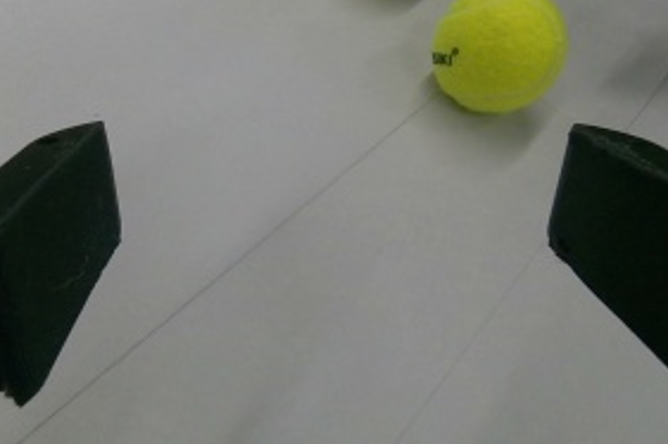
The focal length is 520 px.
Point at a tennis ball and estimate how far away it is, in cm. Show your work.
Location: (500, 51)
Endpoints: (433, 47), (566, 47)
Apparent size = 566 - 433 = 133 px
True size ~ 6.3 cm
Depth = focal length * true size / apparent size = 520 * 6.3 / 133 = 24.6 cm
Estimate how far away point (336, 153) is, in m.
0.26
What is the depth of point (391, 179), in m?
0.25
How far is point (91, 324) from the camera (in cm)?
19.2
